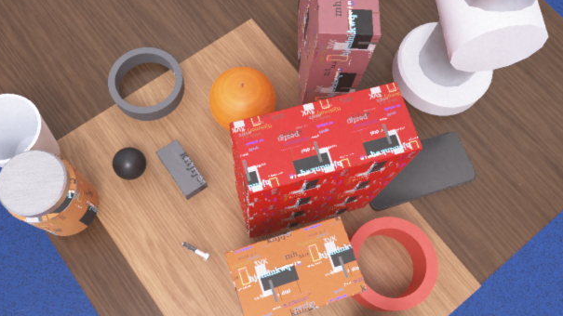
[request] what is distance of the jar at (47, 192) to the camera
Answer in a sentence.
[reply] The depth of the jar at (47, 192) is 49.0 cm.
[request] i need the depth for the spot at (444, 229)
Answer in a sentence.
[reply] Along the camera's viewing axis, the spot at (444, 229) is 61.7 cm out.
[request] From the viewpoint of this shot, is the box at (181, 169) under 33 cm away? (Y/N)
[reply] N.
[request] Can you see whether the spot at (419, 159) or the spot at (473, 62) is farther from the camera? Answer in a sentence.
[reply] Ranking the spot at (419, 159) and the spot at (473, 62) by depth, the farther comes out as the spot at (419, 159).
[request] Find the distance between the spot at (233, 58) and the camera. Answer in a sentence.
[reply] The distance from the camera to the spot at (233, 58) comes out to 67.3 cm.
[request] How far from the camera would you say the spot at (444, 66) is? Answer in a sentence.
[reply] The depth of the spot at (444, 66) is 60.1 cm.
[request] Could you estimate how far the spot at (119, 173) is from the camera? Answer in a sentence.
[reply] Along the camera's viewing axis, the spot at (119, 173) is 58.3 cm out.
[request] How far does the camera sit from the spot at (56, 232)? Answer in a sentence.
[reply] The distance from the camera to the spot at (56, 232) is 56.0 cm.
